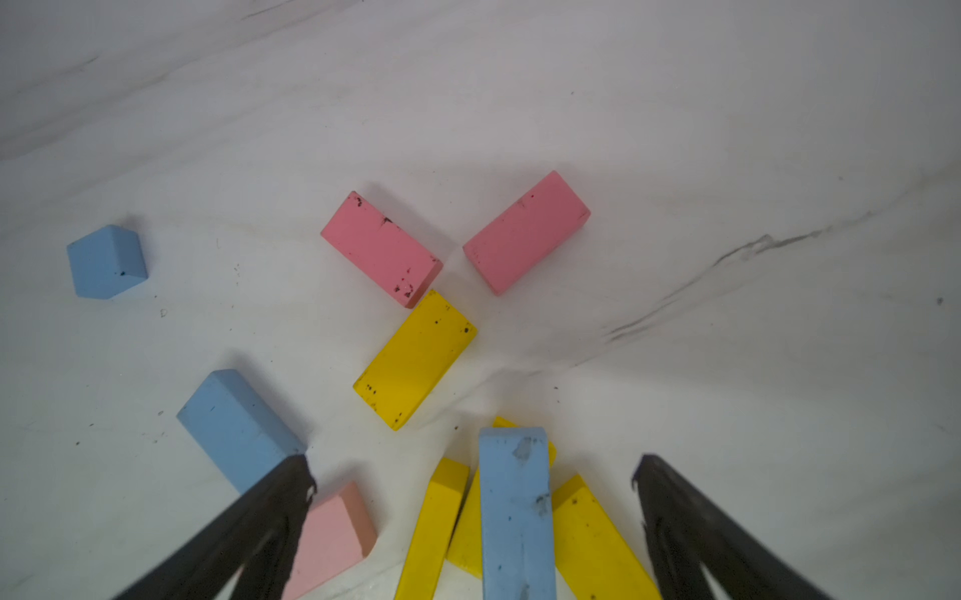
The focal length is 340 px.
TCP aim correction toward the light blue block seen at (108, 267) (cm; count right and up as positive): (-20.3, 1.3)
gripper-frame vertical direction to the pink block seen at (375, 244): up
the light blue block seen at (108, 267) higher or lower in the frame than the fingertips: higher
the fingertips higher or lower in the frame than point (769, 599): higher
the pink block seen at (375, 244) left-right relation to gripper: left
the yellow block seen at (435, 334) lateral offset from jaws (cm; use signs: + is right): -1.8
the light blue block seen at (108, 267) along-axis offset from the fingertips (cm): 10.8
